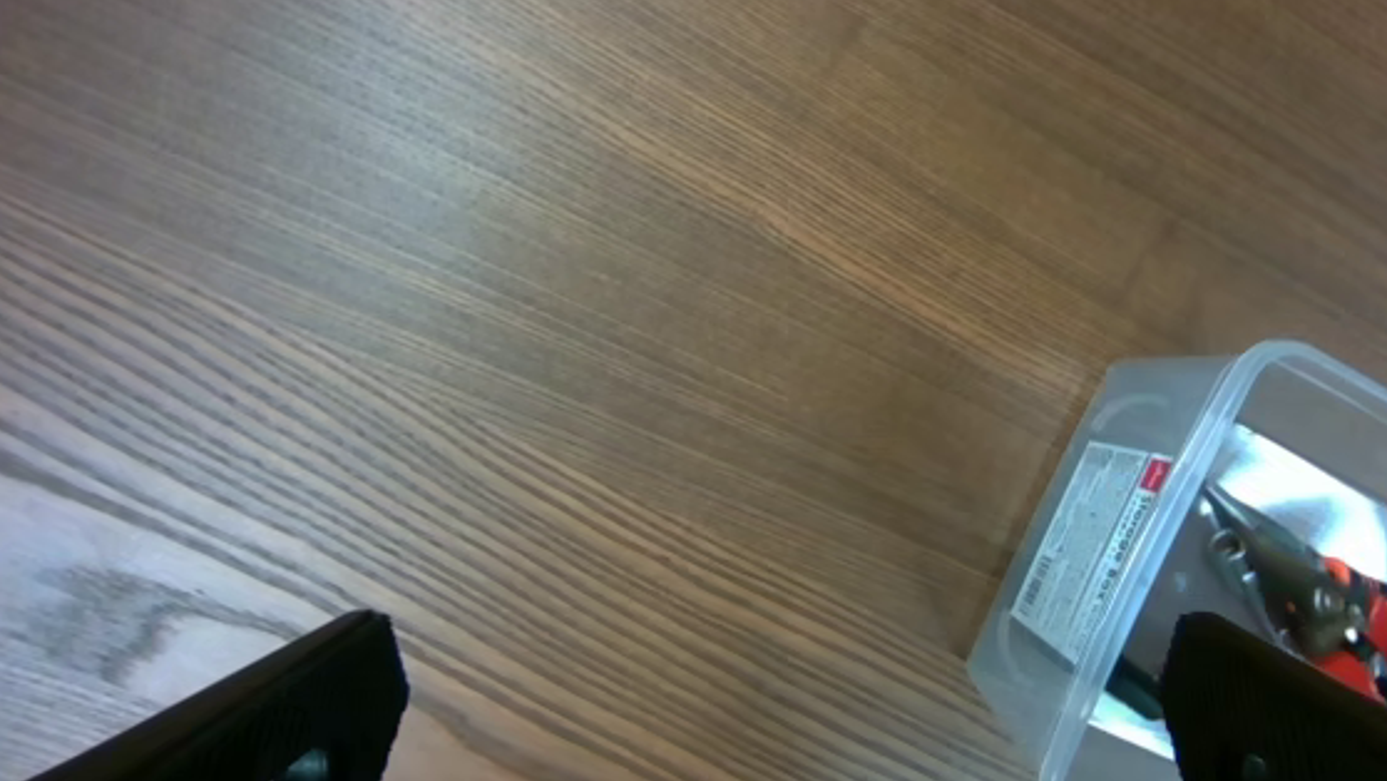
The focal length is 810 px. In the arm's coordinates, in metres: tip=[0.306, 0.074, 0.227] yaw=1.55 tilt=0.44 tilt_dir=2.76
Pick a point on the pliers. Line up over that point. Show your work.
Pliers: pixel (1331, 613)
Spot straight below the gripper: (690, 421)
Gap right in the image ≈ 0.296 m
Gap up in the image ≈ -0.090 m
Image right, in the arm's axes = (cos(yaw), sin(yaw)) = (cos(1.55), sin(1.55)) = (0.021, 1.000)
Image up, in the arm's axes = (-sin(yaw), cos(yaw)) = (-1.000, 0.021)
Move = gap right × image right + gap up × image up = 0.296 × (0.021, 1.000) + (-0.090) × (-1.000, 0.021) = (0.096, 0.294) m
New position = tip + move = (0.306, 0.074) + (0.096, 0.294) = (0.402, 0.368) m
Length of the move = √(0.096² + 0.294²) = 0.309 m
Lined up already (within 0.02 m)? 0.309 ≥ 0.02, so no
